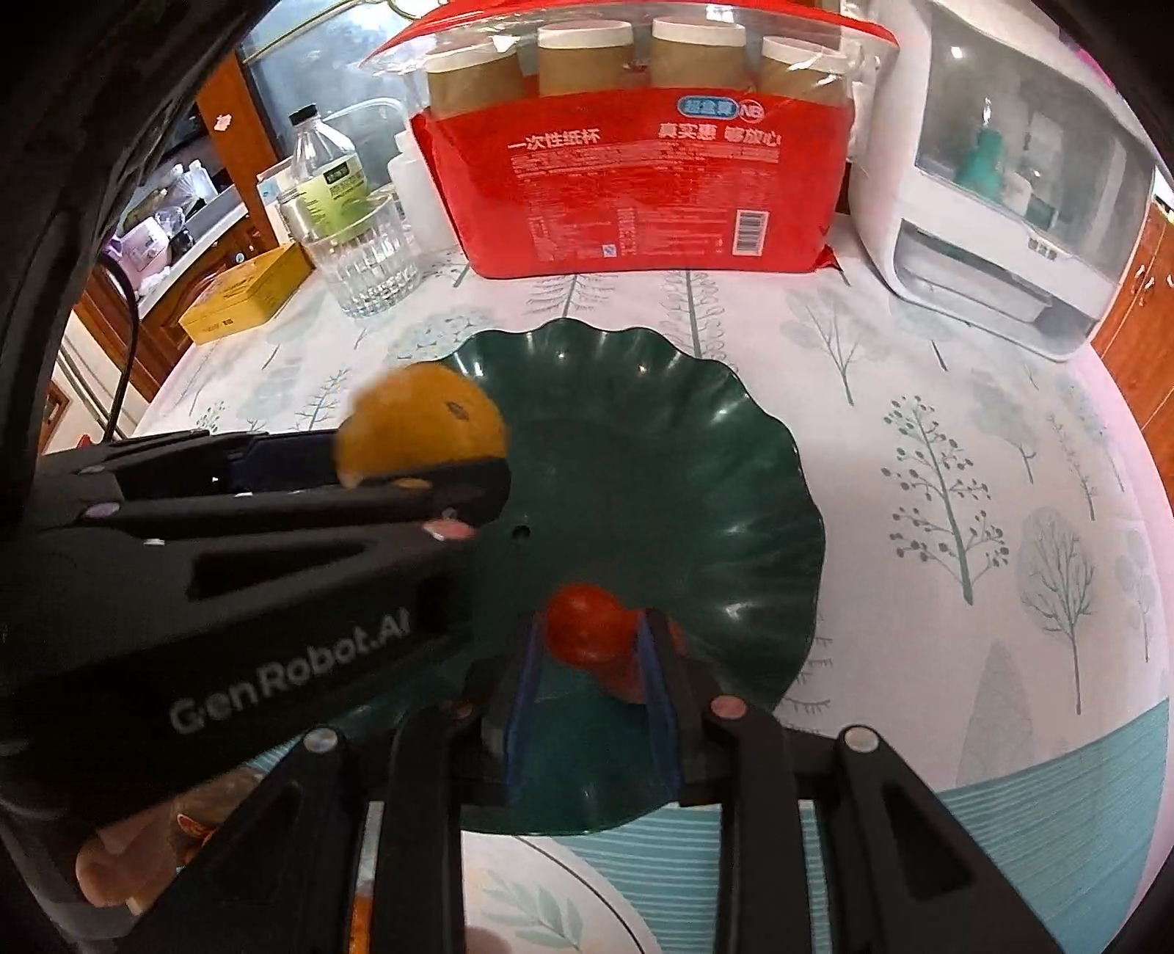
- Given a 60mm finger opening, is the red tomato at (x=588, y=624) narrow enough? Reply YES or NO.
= YES
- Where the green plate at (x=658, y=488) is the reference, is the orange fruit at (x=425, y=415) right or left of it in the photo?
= left
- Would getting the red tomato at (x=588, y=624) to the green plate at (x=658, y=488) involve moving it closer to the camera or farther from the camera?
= farther
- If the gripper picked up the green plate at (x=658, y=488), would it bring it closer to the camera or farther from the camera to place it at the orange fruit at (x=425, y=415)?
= closer
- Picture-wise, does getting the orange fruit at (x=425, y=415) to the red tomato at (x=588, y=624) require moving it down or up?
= down
